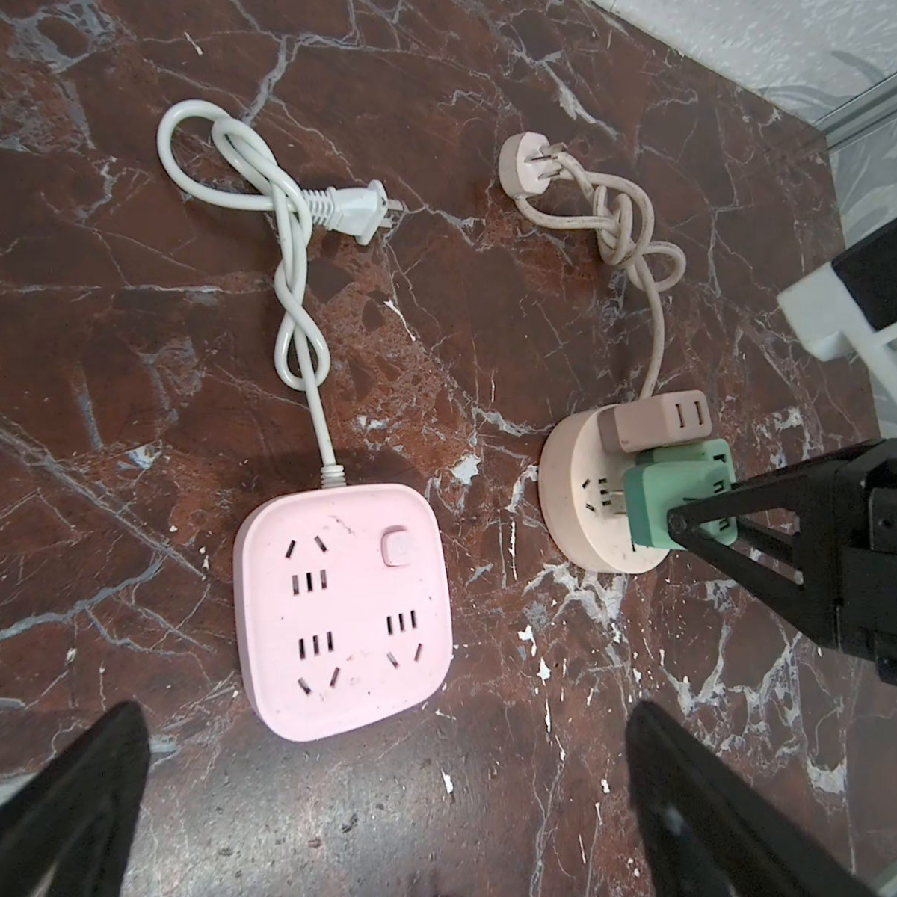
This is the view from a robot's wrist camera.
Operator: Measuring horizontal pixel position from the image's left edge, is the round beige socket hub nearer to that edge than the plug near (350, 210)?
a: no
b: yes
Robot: a
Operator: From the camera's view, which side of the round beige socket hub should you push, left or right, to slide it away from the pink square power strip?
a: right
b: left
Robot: b
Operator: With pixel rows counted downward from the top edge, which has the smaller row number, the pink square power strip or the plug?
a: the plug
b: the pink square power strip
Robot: a
